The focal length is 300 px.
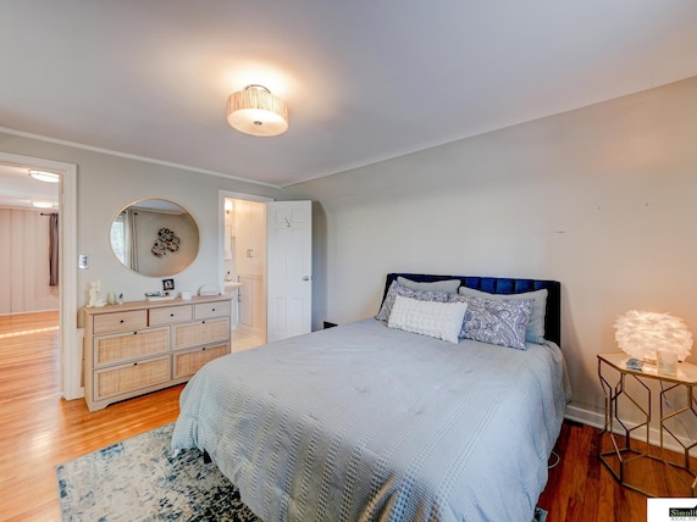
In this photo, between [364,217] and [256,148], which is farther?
[364,217]

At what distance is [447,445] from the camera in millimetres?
972

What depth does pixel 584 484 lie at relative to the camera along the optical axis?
165 cm

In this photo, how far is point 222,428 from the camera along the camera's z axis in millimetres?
1517

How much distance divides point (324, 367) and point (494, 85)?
1.99m

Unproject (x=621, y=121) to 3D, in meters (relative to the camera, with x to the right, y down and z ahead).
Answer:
(1.86, -0.95, 2.04)

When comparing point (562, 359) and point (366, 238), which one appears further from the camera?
point (366, 238)

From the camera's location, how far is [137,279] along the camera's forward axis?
3099 mm

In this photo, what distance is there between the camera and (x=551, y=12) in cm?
130

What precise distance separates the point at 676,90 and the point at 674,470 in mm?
2280

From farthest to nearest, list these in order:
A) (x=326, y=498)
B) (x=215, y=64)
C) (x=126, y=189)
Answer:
(x=126, y=189)
(x=215, y=64)
(x=326, y=498)

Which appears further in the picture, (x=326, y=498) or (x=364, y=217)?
(x=364, y=217)

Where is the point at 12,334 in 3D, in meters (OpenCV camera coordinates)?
(-5.21, 1.15, 4.60)

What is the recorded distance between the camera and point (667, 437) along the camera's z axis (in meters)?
1.94

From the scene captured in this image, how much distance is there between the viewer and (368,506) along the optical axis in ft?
3.06

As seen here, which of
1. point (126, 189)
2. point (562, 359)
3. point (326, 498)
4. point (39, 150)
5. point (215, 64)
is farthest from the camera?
point (126, 189)

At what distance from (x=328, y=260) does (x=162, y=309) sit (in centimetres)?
195

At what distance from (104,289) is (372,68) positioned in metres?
3.11

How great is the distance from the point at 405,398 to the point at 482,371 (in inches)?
22.0

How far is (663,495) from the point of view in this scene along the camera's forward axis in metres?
1.57

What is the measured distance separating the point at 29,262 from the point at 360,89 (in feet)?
27.2

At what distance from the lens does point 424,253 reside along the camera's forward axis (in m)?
3.06

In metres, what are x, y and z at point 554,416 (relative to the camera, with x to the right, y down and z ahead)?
(1.21, 0.92, 1.76)
